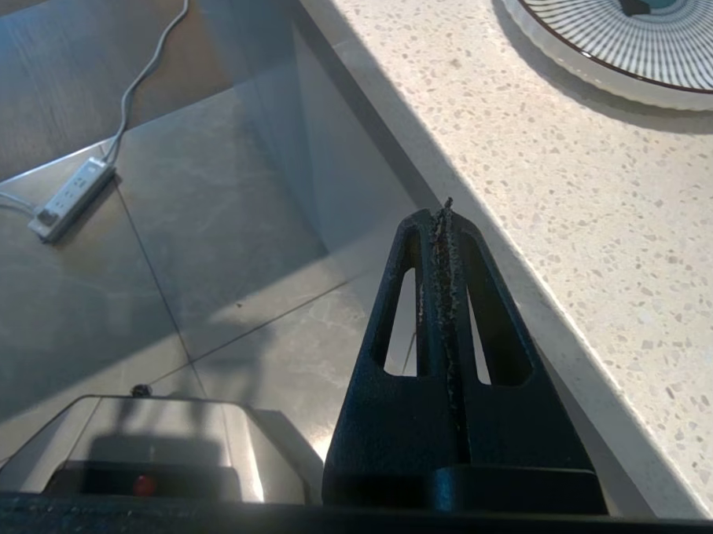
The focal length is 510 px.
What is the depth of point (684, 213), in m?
0.225
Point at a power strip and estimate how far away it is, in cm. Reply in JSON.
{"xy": [67, 202], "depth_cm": 105.4}
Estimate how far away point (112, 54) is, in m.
1.250
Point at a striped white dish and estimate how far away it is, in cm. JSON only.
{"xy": [689, 38], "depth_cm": 22.9}
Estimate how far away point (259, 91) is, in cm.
82.2
